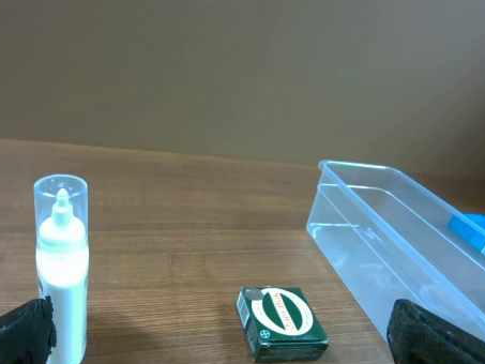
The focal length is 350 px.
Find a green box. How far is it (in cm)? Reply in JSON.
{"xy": [283, 330], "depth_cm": 28.8}
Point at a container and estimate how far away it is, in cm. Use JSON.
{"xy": [397, 255], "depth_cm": 32.5}
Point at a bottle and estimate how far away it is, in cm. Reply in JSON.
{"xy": [62, 256], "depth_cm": 19.9}
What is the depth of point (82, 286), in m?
0.217
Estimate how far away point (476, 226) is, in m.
0.372
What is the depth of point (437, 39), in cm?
61.7
